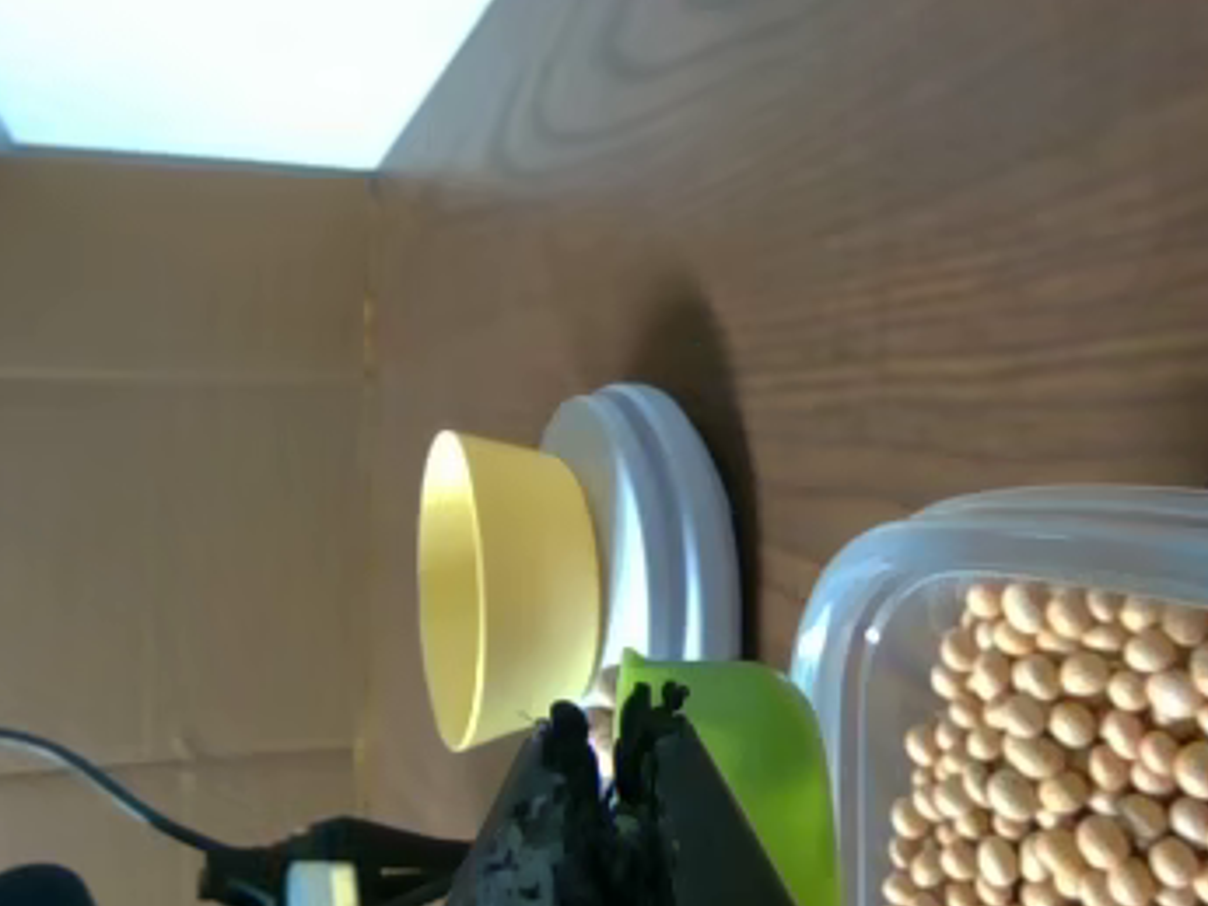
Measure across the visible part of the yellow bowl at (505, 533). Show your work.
Actual size ≈ 10.1 cm
Edge pixels: (509, 446), (509, 732)
Size in the image = 732 - 446 = 286 px
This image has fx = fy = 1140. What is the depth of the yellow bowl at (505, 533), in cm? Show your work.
Distance = focal length × actual size / size in the image = 1140 × 10.1 / 286 = 40.3 cm
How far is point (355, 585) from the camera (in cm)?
117.4
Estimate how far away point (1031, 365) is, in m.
0.252
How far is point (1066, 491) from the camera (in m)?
0.152
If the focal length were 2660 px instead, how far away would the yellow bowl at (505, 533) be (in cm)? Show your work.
Distance = focal length × actual size / size in the image = 2660 × 10.1 / 286 = 93.9 cm
